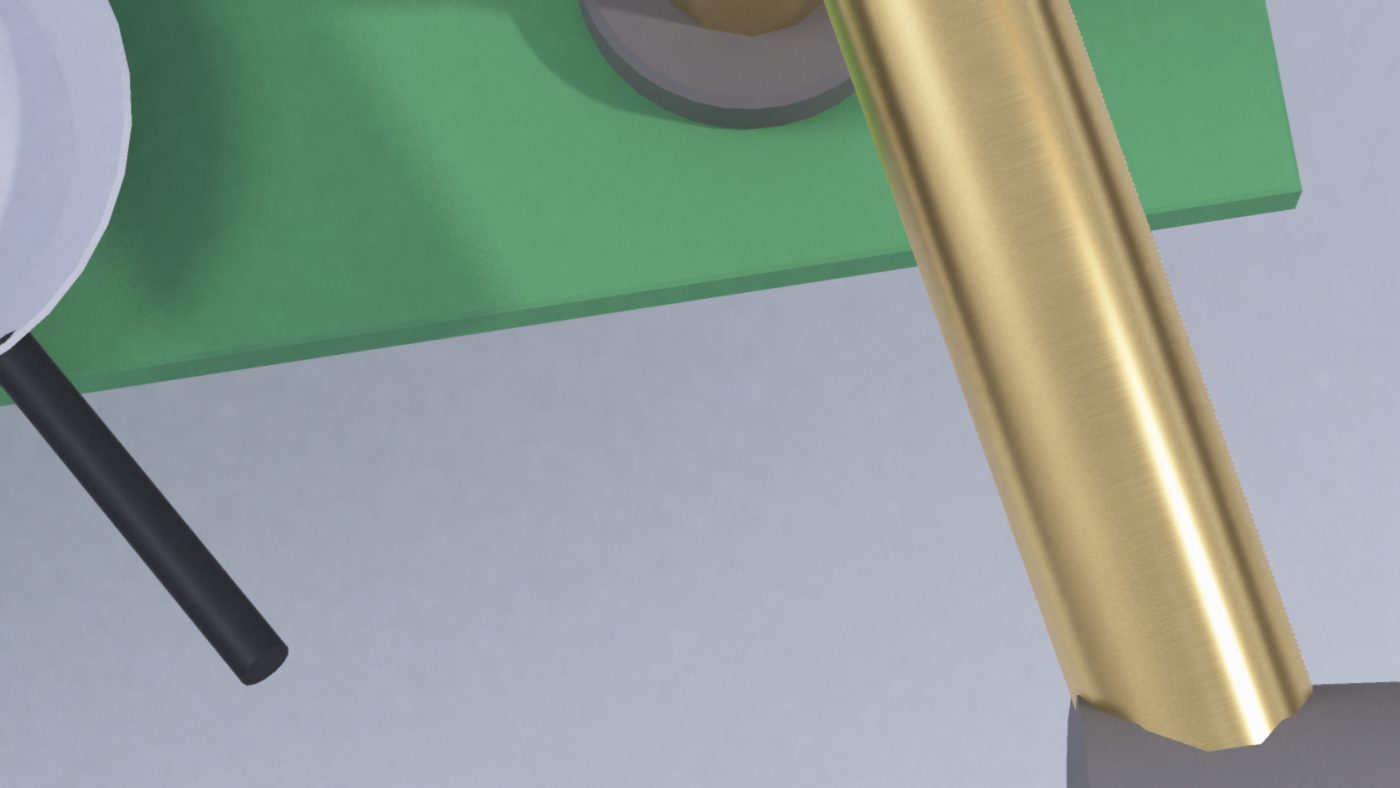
Q: Which lies at a shorter distance from the camera: the spot at pixel (129, 445) or the spot at pixel (184, 567)?
A: The spot at pixel (184, 567)
Q: Tell me the distance from the viewpoint to the spot at pixel (883, 198).
A: Approximately 6.8 ft
Q: What distance separates the spot at pixel (1323, 100) from the camera?
A: Approximately 9.6 ft
Q: Camera-to-spot at pixel (5, 349) range?
A: Approximately 6.6 ft
Q: What's the depth to the spot at pixel (843, 216)?
A: Approximately 6.8 ft
